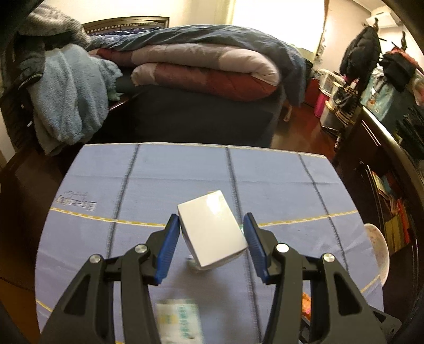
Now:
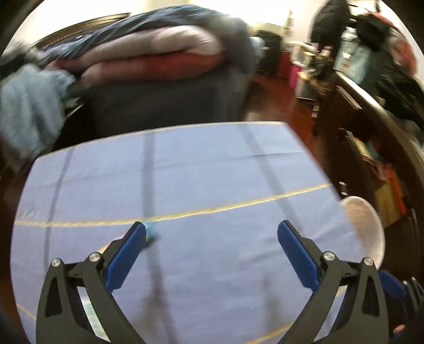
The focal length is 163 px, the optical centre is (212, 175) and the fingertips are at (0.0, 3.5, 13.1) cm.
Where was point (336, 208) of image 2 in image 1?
[361, 229]
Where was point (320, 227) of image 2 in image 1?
[351, 241]
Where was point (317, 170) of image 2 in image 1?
[351, 199]
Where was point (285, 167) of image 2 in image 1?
[329, 194]
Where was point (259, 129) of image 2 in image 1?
[310, 160]
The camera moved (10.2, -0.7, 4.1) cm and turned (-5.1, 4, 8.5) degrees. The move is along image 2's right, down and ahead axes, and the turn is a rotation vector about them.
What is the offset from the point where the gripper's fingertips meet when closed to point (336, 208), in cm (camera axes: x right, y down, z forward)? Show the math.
Same point in image 1: (361, 229)
Lens distortion: too large to triangulate
Depth ≈ 19.5 cm
Right of the camera ≈ 19.1 cm
Down from the camera ≈ 5.1 cm
From the fingertips = (right, down, depth) - fingertips = (19.1, 5.1, 19.5) - (0.0, 3.5, 13.1) = (19.1, 1.6, 6.4) cm
Between the fingers? no
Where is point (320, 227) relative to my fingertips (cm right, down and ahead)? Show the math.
Same point in image 1: (351, 241)
Lens distortion: too large to triangulate
Depth ≈ 17.6 cm
Right of the camera ≈ 14.4 cm
Down from the camera ≈ 7.0 cm
From the fingertips = (right, down, depth) - fingertips = (14.4, 7.0, 17.6) - (0.0, 3.5, 13.1) = (14.4, 3.5, 4.5) cm
Between the fingers? no
